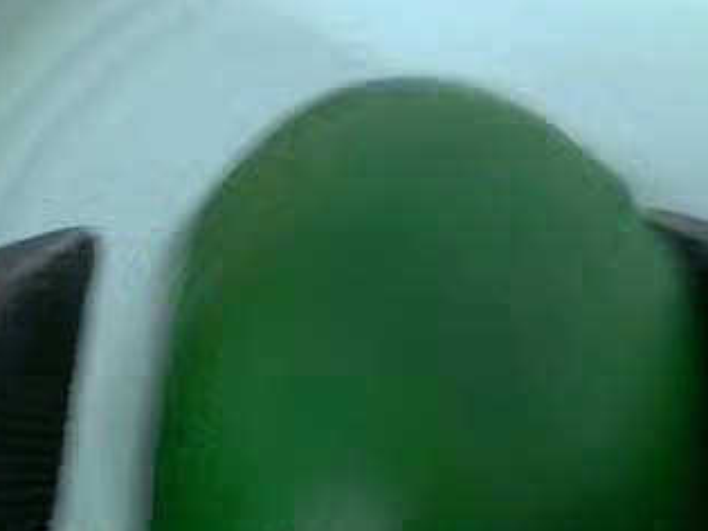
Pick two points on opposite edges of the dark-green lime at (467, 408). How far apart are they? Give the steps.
Actual size ≈ 4.8 cm
Opposite edges: (162, 408), (702, 408)
Size in the image = 702 − 162 = 540 px
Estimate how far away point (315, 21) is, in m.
0.145
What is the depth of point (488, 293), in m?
0.076
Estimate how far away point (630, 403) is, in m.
0.074
